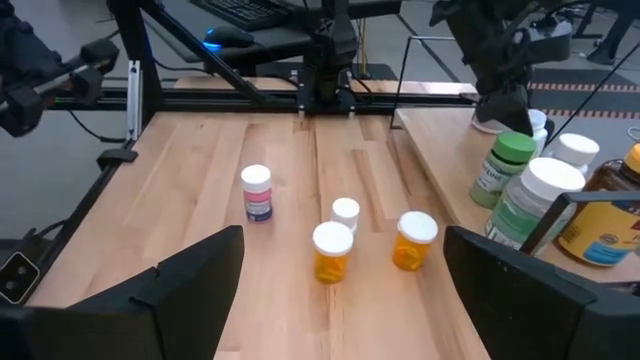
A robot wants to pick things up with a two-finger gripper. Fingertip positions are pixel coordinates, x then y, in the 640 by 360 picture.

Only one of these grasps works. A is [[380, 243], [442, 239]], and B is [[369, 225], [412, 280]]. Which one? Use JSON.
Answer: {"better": "A", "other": "slips"}

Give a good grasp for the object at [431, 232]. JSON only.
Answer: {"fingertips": [[386, 231], [438, 251]]}

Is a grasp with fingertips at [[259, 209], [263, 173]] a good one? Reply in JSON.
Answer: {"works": true}

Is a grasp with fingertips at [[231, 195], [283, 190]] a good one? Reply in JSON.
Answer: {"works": true}

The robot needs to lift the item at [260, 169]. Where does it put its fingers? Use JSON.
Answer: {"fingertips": [[235, 192], [278, 188]]}

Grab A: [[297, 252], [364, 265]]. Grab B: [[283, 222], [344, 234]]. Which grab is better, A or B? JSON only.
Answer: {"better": "A", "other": "slips"}

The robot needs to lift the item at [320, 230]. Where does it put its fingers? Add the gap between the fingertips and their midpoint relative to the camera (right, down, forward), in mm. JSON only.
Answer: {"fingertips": [[303, 250], [359, 257]], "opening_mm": 65, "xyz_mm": [16, 83, 381]}

